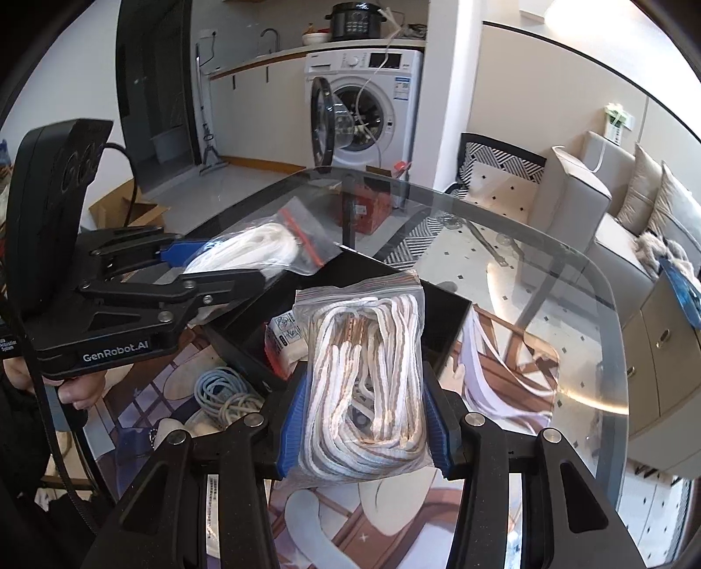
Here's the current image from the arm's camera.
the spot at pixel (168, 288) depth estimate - 0.106 m
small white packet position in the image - (285, 337)
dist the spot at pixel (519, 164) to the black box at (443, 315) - 1.576 m
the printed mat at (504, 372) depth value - 0.224 m
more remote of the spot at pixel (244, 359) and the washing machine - The washing machine
